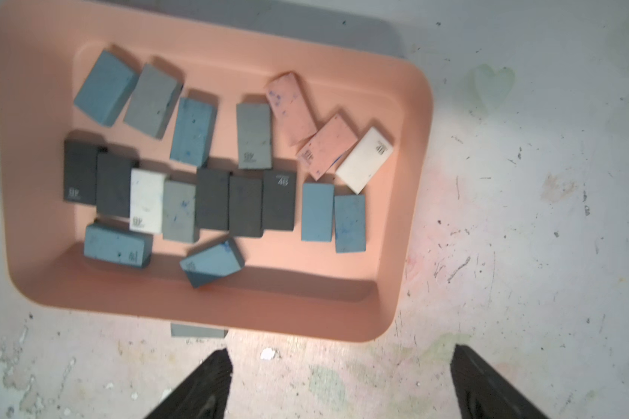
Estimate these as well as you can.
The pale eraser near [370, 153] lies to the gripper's right.
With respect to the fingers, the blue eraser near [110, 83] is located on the left.
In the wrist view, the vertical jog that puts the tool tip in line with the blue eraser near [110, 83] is 0.084 m up.
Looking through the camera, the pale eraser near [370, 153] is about 0.200 m away.
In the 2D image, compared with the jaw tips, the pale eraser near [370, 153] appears higher.
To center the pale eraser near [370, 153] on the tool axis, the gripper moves 0.027 m right and 0.037 m up.
